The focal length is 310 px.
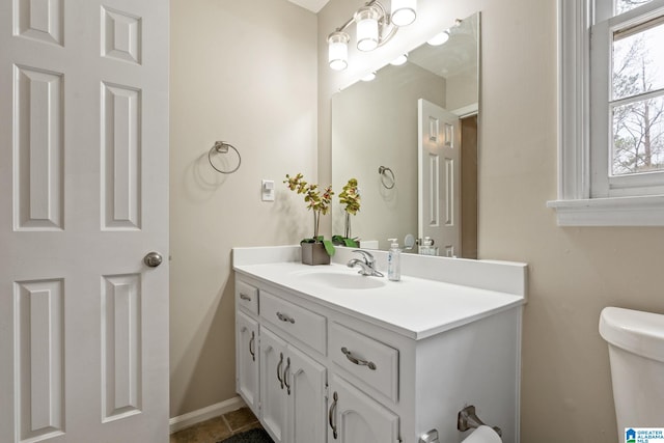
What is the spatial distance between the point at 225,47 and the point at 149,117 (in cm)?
74

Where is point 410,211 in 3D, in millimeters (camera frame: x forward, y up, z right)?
(1466, 49, 373)

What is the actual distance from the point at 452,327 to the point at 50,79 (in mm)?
1551

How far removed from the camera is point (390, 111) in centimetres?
160

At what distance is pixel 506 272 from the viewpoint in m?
1.06

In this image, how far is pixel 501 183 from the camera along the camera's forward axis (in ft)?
3.70

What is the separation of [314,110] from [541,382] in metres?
1.85

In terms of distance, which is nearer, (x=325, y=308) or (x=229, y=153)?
(x=325, y=308)

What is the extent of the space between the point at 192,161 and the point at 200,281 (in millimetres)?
646

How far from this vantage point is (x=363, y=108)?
1.76m

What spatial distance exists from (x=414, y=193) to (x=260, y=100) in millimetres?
1090

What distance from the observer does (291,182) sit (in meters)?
1.85

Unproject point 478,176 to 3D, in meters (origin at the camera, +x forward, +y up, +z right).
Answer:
(1.20, 0.17, 0.57)

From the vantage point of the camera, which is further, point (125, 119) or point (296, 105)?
point (296, 105)

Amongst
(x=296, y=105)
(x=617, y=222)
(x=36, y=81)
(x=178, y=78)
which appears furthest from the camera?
(x=296, y=105)

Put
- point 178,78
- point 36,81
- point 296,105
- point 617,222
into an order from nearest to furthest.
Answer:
point 617,222 < point 36,81 < point 178,78 < point 296,105

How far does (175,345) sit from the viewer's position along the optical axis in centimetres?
160

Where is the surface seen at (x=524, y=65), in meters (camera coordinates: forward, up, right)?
(1.06, 0.54, 0.66)

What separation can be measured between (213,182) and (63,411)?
1.12 meters

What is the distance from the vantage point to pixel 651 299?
0.81 m

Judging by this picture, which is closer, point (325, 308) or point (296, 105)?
point (325, 308)

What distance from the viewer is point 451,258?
124 cm

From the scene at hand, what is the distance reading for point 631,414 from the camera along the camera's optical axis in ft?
2.32
